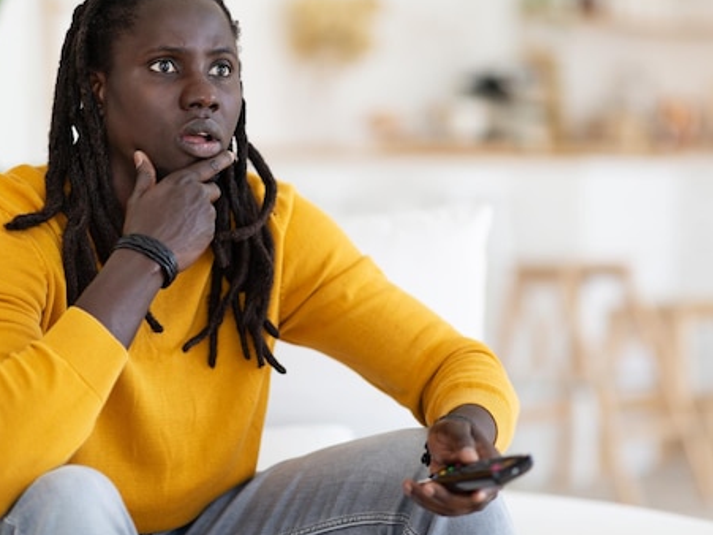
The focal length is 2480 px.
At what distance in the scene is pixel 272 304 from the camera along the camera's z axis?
294cm

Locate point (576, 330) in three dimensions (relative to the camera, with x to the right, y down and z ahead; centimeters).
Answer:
(64, 18, 722)

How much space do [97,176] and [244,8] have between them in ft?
20.9

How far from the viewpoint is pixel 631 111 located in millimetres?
11335

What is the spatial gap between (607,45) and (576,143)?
0.50m

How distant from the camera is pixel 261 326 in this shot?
2866 mm

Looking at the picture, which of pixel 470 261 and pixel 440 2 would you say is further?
pixel 440 2

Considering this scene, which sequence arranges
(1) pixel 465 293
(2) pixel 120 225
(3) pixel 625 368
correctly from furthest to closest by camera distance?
(3) pixel 625 368 → (1) pixel 465 293 → (2) pixel 120 225

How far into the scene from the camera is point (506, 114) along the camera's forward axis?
10.6 metres

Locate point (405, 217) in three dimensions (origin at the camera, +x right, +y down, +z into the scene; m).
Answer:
(0.08, -0.08, 3.87)

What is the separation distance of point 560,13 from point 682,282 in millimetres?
1471

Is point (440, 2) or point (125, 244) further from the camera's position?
point (440, 2)

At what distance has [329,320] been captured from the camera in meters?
2.99

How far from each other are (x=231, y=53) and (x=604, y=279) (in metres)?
5.92

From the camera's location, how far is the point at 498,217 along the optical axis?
746 cm

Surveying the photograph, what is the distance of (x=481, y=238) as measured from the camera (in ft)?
12.8

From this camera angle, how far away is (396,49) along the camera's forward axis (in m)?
10.3

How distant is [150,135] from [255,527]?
46cm

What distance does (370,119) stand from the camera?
1003cm

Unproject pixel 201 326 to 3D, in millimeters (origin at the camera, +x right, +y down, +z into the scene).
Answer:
(-176, 67, 2821)

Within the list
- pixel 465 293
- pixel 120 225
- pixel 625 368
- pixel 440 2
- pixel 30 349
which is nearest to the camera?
pixel 30 349

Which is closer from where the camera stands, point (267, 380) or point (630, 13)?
point (267, 380)

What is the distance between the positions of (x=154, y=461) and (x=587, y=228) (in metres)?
5.86
